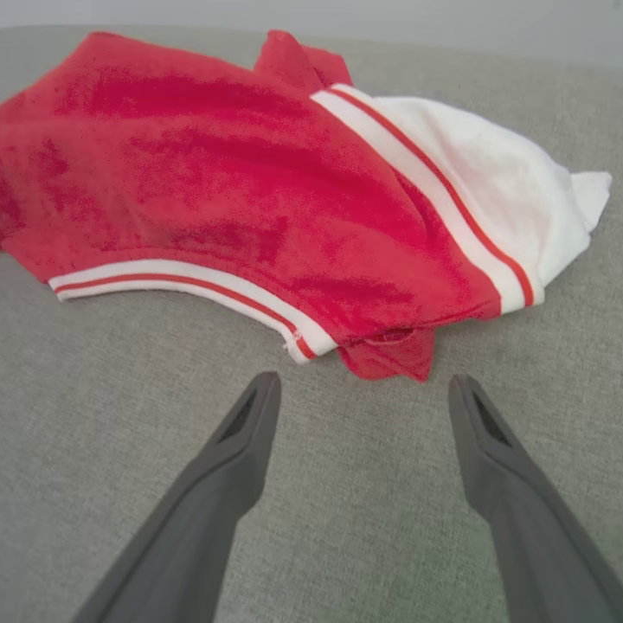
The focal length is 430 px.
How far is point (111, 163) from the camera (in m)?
0.19
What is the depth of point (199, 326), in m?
0.21
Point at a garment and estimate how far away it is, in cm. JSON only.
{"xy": [345, 210], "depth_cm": 18.1}
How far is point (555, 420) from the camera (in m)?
0.18
